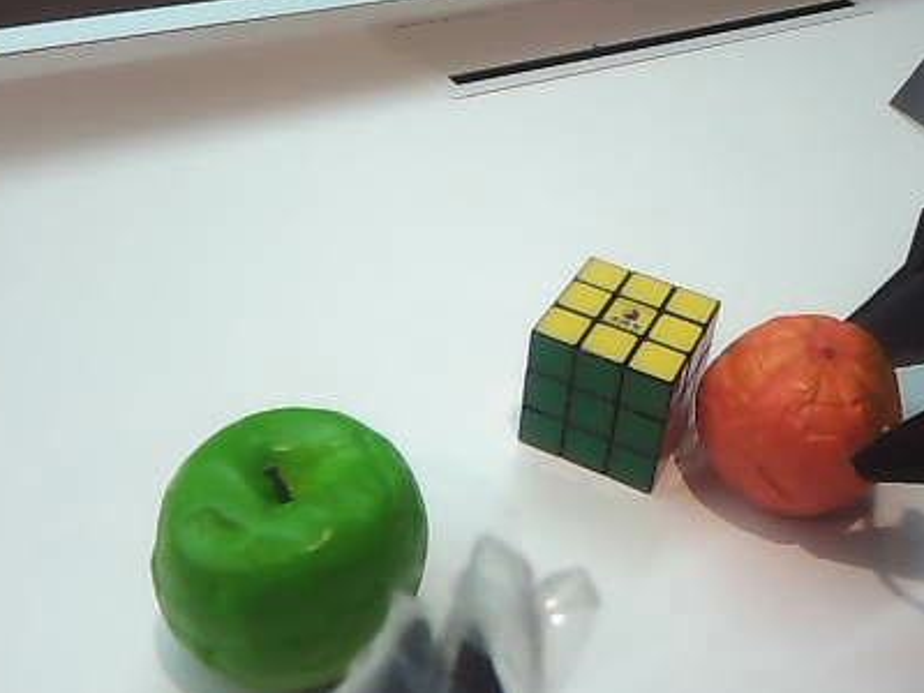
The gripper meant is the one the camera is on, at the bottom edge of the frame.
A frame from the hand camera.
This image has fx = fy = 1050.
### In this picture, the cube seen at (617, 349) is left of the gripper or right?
Pretty sure it's right.

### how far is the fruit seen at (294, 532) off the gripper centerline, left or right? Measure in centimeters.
6.0 centimeters left.

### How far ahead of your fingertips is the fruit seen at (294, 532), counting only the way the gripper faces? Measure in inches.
Roughly 5.8 inches.

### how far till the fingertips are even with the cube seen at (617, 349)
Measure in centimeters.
Looks like 25.0 centimeters.

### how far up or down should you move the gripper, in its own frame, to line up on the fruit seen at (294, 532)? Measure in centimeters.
Move the gripper 12.8 centimeters down.

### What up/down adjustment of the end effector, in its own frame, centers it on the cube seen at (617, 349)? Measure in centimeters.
It's 13.8 centimeters down in the gripper's frame.

